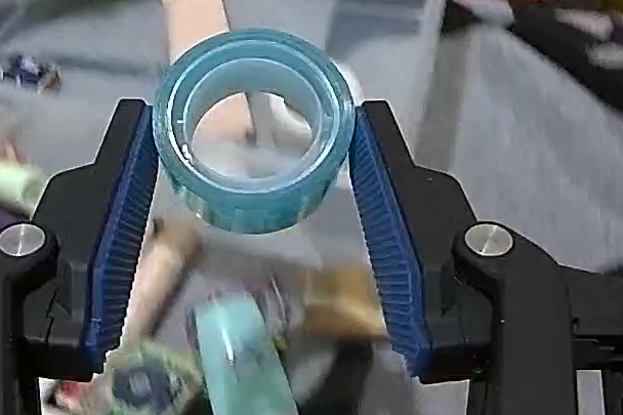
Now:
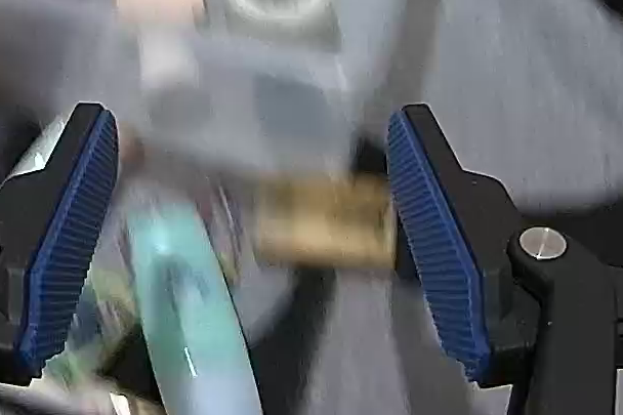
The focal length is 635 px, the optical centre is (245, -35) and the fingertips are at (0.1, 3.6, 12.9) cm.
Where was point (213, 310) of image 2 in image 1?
[268, 378]
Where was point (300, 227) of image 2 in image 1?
[341, 309]
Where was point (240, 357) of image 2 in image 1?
out of view
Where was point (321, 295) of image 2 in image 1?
[359, 363]
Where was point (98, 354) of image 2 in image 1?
out of view
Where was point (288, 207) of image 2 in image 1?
[331, 293]
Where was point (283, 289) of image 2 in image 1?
[327, 359]
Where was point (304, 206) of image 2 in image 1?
[344, 291]
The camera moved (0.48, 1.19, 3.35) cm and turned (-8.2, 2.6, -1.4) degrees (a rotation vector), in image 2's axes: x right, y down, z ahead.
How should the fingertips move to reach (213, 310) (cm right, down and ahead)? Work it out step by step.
Same point in image 1: (268, 378)
Lens distortion: too large to triangulate
Depth ≈ 14.6 cm
Right of the camera ≈ -0.8 cm
Down from the camera ≈ 8.9 cm
From the fingertips = (right, down, depth) - fingertips = (-0.8, 8.9, 14.6) - (0.1, 3.6, 12.9) = (-0.9, 5.3, 1.7) cm
Between the fingers? no
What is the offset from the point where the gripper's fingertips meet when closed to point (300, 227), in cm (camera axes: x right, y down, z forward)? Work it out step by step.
Same point in image 1: (341, 309)
Lens distortion: too large to triangulate
Depth ≈ 16.8 cm
Right of the camera ≈ 1.6 cm
Down from the camera ≈ 7.4 cm
From the fingertips = (right, down, depth) - fingertips = (1.6, 7.4, 16.8) - (0.1, 3.6, 12.9) = (1.5, 3.8, 3.9) cm
Between the fingers? no
